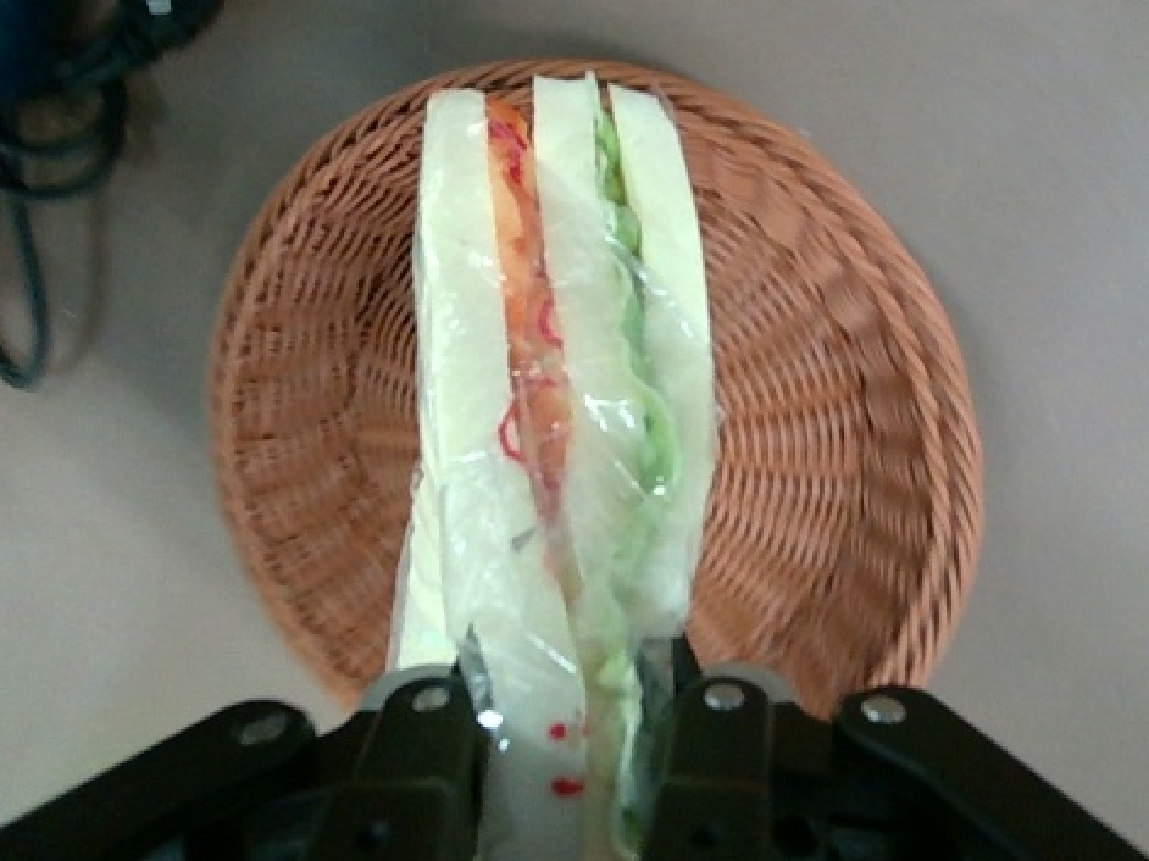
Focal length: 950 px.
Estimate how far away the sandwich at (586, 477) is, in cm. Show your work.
Actual span ≈ 3.8 cm
Edges: (421, 468), (709, 485)
Span in pixels = √((709 - 421)² + (485 - 468)²) = 289 px
Depth = focal length × actual span / span in pixels = 950 × 3.8 / 289 = 12.5 cm
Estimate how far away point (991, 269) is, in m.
0.341
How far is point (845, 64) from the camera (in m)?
0.338
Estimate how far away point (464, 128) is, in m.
0.144
